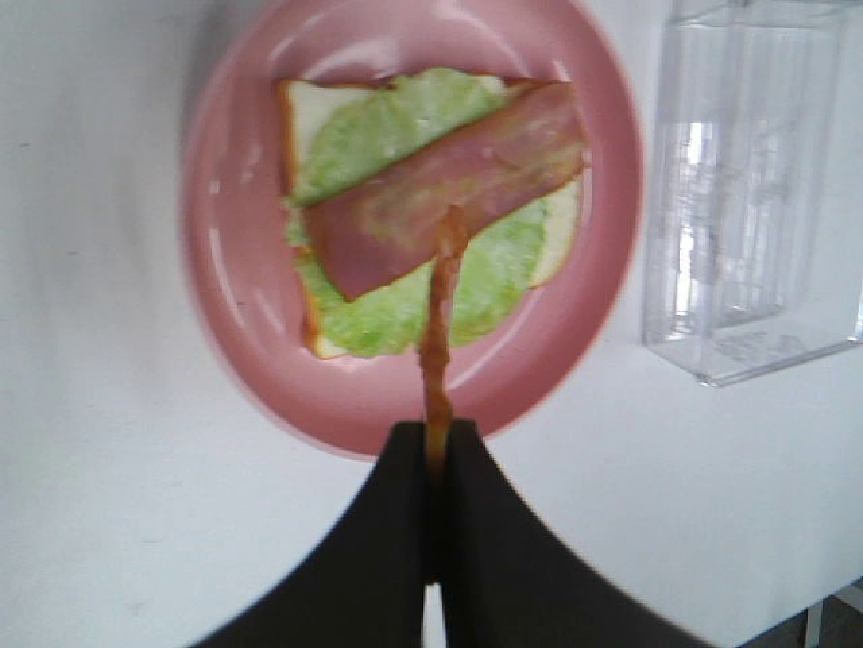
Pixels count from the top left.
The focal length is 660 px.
A grasp on the longer bacon strip at (372,232) requires a jaw opening of about 43 mm.
From the lens, the longer bacon strip at (372,232) is about 254 mm away.
